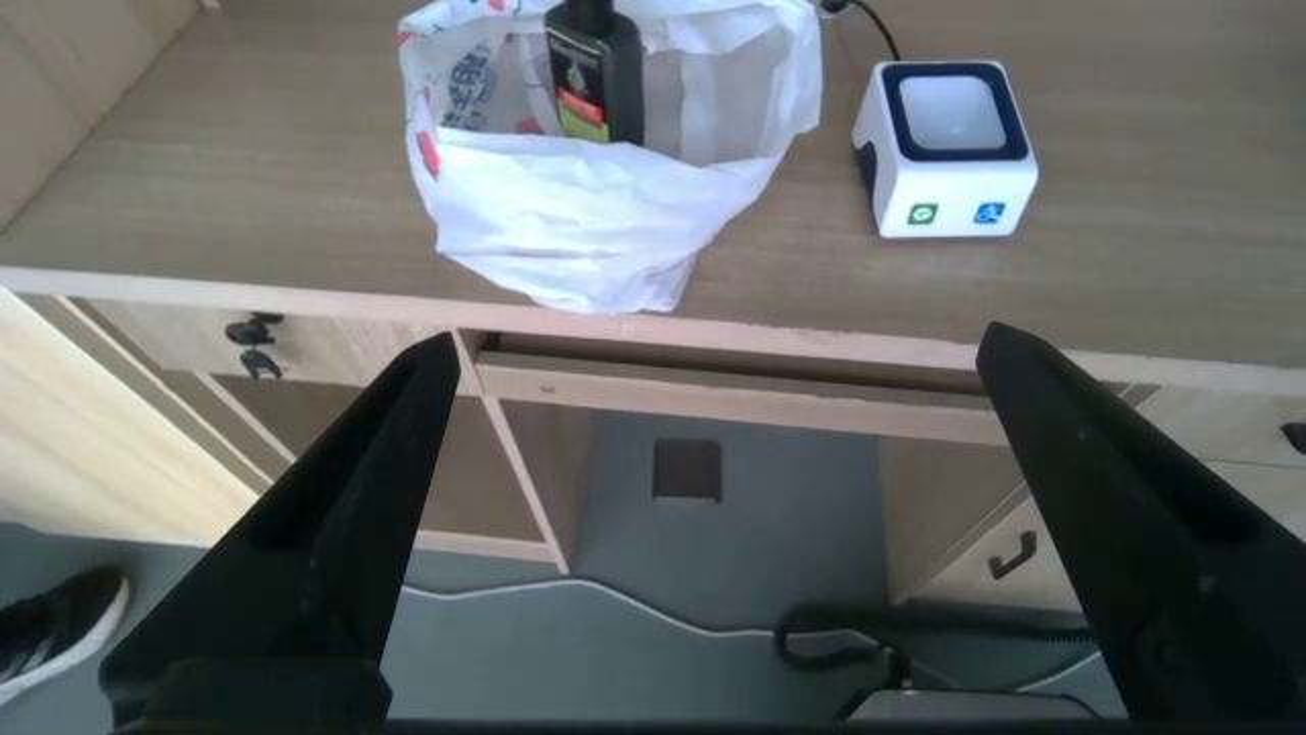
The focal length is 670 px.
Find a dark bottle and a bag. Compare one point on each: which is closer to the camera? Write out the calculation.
Dark bottle: at (596, 50), depth ≈ 41.5 cm
Bag: at (578, 217), depth ≈ 37.3 cm
Depths: 37.3 < 41.5
Closer to the camera: bag
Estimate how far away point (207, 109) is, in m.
0.536
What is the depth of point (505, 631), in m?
0.999
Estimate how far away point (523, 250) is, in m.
0.387
